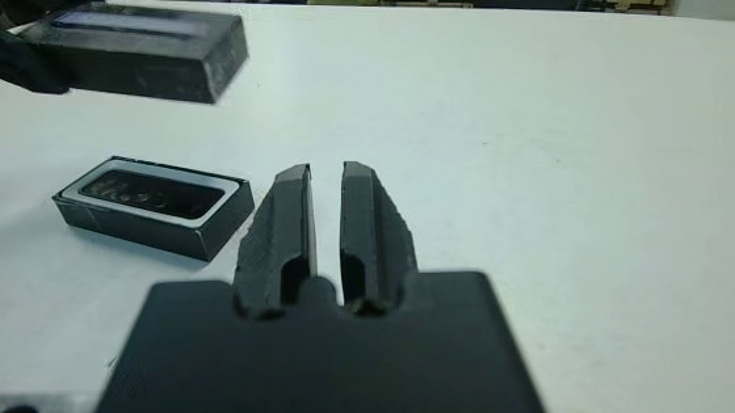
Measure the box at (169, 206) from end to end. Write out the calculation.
Real size ≈ 10.5 cm
Edge pixels: (73, 182), (241, 224)
Apparent size = sqrt((241 - 73)^2 + (224 - 182)^2) = 173 px
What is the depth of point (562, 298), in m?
0.174
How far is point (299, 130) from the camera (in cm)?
31.7
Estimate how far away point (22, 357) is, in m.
0.165
